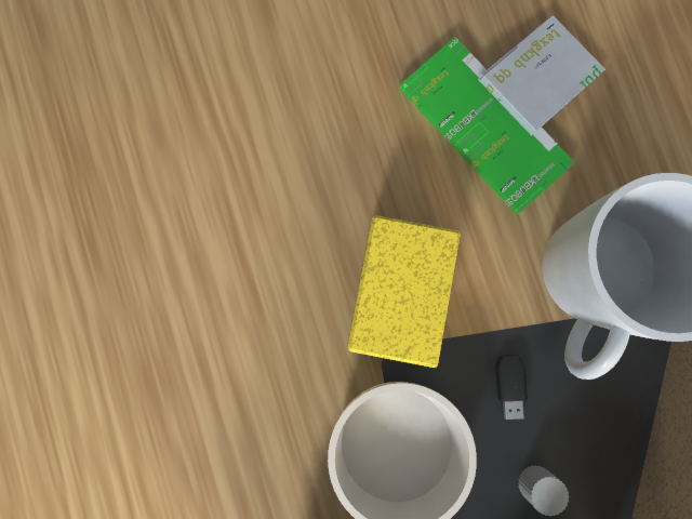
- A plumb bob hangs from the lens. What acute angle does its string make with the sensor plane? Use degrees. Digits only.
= 85
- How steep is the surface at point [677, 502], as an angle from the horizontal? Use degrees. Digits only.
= 90
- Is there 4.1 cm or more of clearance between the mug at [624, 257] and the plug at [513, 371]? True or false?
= False
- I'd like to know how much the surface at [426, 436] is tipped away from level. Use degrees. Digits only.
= 0
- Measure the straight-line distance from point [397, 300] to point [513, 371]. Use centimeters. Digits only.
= 9.6
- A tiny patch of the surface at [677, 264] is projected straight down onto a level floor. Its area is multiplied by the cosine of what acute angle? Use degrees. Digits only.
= 84
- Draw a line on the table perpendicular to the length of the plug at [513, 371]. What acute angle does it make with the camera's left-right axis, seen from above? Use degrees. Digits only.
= 3
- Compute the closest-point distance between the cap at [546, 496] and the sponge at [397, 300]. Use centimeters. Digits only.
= 9.6
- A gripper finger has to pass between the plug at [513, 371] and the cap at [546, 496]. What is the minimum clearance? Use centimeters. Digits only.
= 3.3
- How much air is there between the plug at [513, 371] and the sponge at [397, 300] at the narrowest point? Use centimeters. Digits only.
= 4.5
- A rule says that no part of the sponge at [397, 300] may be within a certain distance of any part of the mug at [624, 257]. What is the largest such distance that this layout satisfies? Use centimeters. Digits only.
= 6.2
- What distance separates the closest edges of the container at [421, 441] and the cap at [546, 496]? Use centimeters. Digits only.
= 4.2
